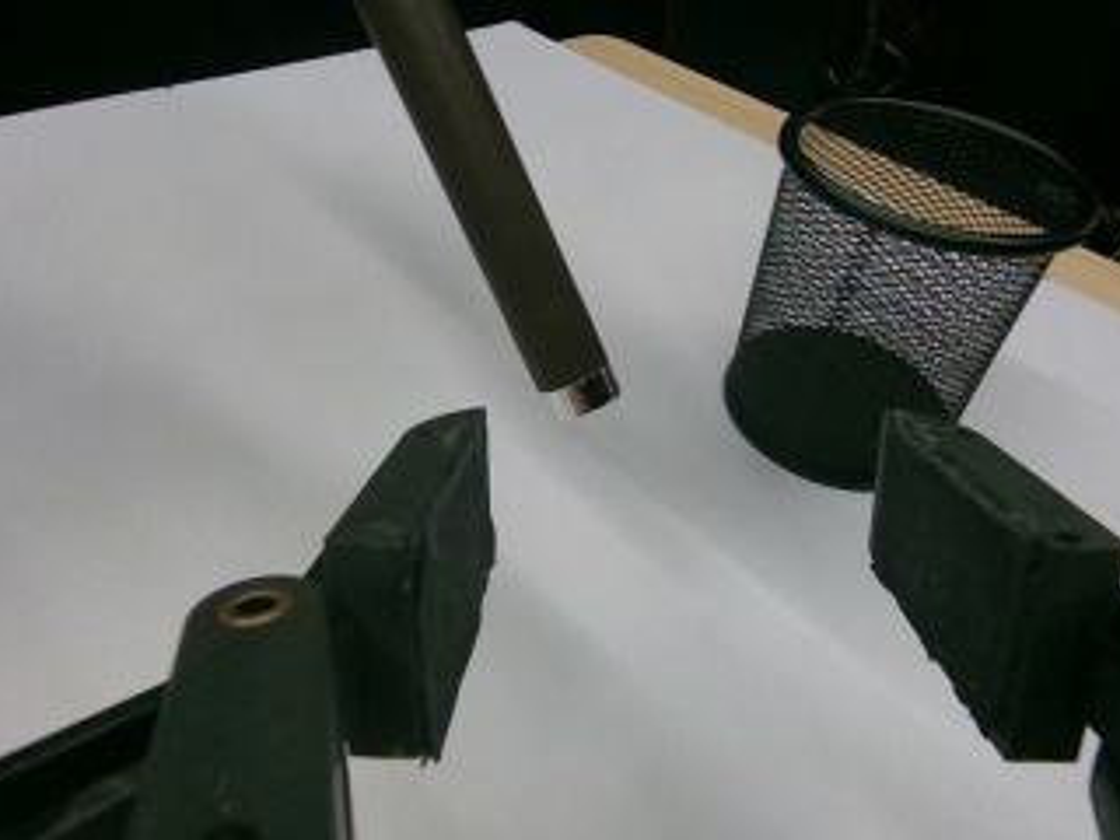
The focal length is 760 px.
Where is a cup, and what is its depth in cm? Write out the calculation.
Location: (834, 355)
Edges: (752, 441), (977, 120)
Span in pixels = √((977 − 752)² + (441 − 120)²) = 392 px
Physical span ≈ 12.7 cm
Distance from the camera = focal length × physical span ÷ span in pixels = 760 × 12.7 ÷ 392 = 24.6 cm
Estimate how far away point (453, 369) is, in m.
0.277
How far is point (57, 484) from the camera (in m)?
0.222
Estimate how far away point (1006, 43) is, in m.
1.551
